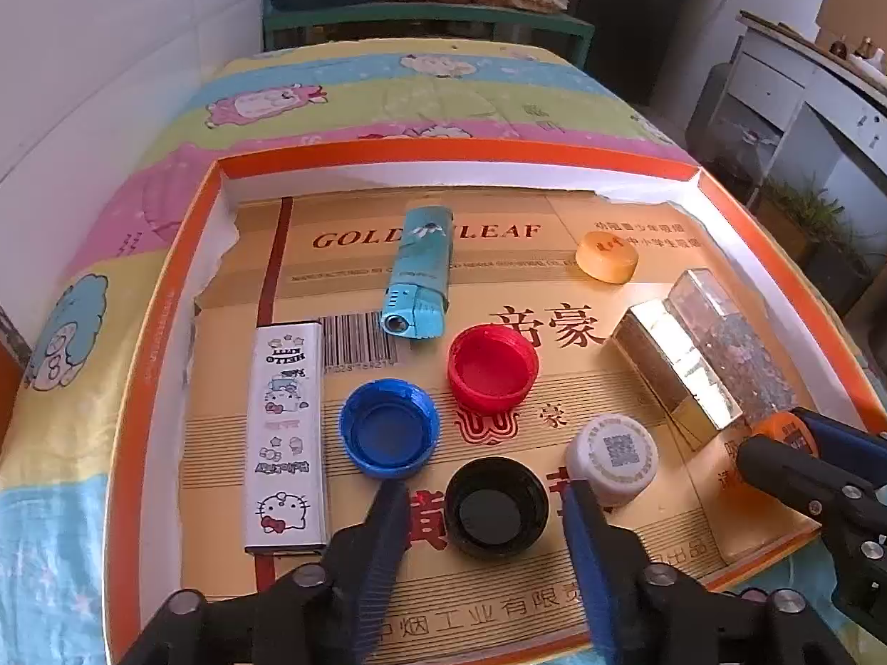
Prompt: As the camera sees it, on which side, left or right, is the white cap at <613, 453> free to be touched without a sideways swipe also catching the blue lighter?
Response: right

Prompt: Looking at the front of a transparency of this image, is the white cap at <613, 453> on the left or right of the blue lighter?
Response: right

